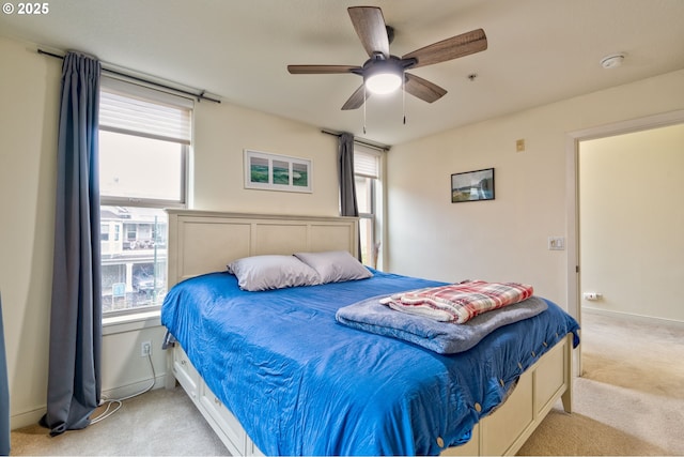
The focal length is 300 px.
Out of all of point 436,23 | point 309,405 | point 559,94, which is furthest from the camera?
point 559,94

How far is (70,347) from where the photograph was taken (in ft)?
6.33

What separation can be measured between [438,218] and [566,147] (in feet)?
4.67

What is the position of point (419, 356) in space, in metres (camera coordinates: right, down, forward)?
(0.27, 0.45, 1.06)

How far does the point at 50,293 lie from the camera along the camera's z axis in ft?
6.56

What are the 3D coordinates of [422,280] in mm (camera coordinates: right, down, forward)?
(706, 458, 2641)

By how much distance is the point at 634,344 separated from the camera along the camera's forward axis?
316cm

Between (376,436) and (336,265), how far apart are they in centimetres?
190

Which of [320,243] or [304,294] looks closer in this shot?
[304,294]

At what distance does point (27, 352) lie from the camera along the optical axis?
1.93 meters

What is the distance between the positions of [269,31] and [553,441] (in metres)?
2.94

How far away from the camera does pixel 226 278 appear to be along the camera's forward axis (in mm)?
2314

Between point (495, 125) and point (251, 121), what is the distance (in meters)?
2.51

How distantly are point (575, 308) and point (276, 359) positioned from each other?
274cm

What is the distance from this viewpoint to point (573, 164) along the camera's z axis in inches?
105

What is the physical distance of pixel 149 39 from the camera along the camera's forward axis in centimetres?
189

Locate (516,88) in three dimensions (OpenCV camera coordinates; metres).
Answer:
(1.46, -1.17, 2.52)

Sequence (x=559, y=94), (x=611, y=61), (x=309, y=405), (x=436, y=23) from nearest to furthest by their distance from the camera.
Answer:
(x=309, y=405)
(x=436, y=23)
(x=611, y=61)
(x=559, y=94)

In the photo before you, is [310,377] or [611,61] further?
[611,61]

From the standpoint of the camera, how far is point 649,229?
3877 millimetres

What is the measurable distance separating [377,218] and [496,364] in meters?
3.15

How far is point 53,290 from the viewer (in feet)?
6.26

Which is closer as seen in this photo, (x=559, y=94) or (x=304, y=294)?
(x=304, y=294)
